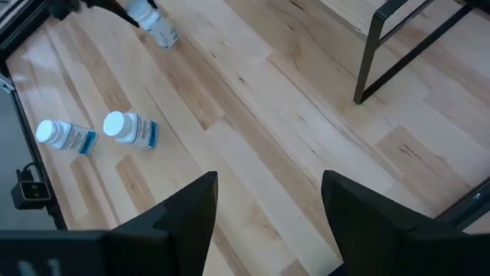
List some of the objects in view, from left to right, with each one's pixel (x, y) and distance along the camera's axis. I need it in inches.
- black metal frame shelf: [26, 20]; 25.0 in
- small black camera: [26, 195]; 17.2 in
- black metal frame shelf: [374, 41]; 8.3 in

